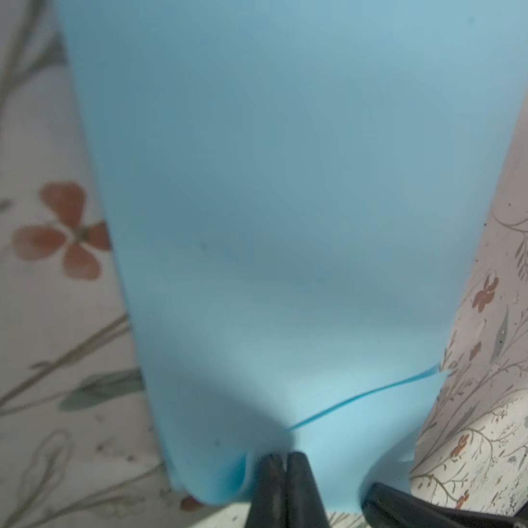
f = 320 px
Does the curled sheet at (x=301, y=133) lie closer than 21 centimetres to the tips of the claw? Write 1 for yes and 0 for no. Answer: 1
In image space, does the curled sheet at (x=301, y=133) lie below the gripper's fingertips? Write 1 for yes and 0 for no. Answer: 0
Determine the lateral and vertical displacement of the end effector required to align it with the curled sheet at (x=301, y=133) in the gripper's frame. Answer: 0.3 centimetres to the right; 8.4 centimetres up
